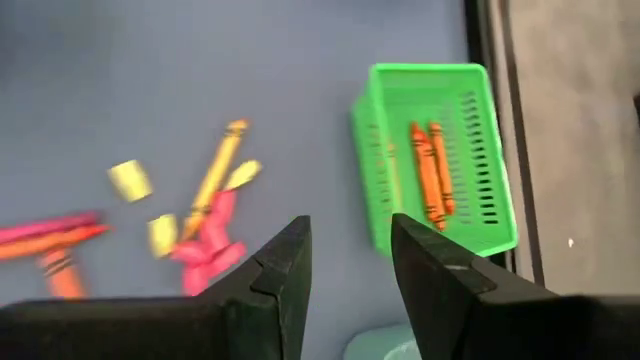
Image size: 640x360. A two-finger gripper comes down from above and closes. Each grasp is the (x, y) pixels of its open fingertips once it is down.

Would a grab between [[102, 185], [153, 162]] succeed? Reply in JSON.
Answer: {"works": true}

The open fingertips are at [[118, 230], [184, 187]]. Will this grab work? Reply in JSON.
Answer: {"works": false, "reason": "misses"}

